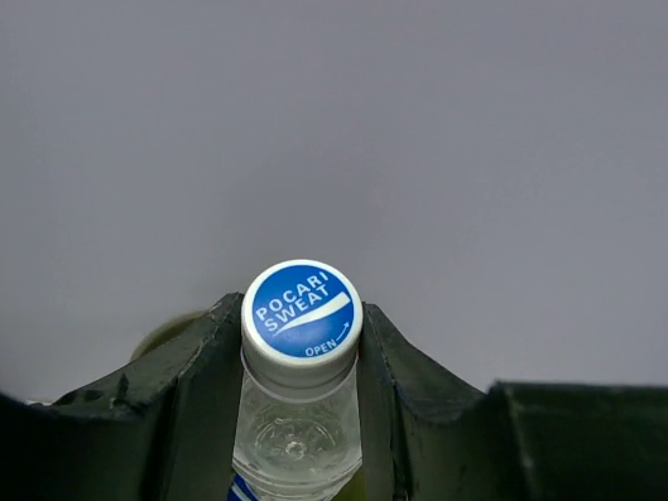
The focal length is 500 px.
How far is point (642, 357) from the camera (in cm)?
58.2
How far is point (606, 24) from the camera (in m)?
0.368
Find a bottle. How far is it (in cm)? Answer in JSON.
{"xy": [298, 437], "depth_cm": 15.3}
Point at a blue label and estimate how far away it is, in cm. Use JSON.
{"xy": [303, 311], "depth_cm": 12.6}
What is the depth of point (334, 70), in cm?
40.4
